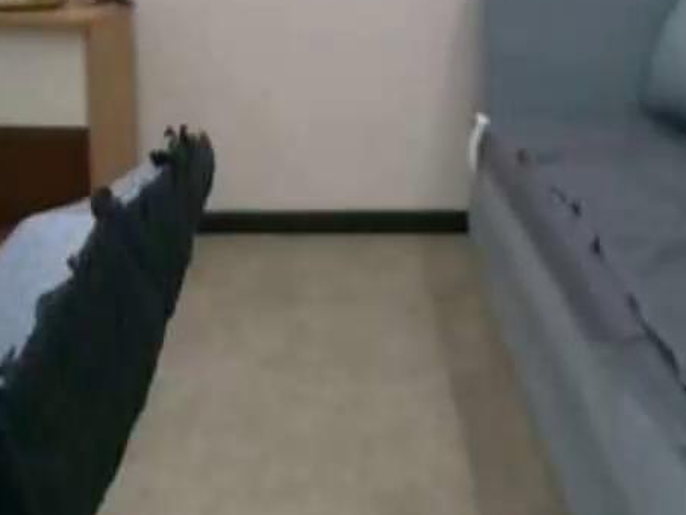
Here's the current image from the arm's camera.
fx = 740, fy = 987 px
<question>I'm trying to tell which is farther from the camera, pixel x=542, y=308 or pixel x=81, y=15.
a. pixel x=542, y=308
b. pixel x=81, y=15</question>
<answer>b</answer>
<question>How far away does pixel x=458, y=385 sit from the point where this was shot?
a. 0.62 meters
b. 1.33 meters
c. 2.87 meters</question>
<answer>b</answer>
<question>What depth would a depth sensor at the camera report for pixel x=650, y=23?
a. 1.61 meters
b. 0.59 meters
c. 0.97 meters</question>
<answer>a</answer>
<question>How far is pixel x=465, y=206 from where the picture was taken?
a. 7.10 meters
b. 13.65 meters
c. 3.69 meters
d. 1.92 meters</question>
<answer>d</answer>
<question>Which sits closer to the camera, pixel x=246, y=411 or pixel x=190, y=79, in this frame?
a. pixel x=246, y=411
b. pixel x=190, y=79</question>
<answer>a</answer>
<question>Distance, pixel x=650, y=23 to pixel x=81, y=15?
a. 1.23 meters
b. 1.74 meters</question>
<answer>a</answer>
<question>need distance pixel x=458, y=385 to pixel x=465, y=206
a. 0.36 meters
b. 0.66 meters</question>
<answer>b</answer>
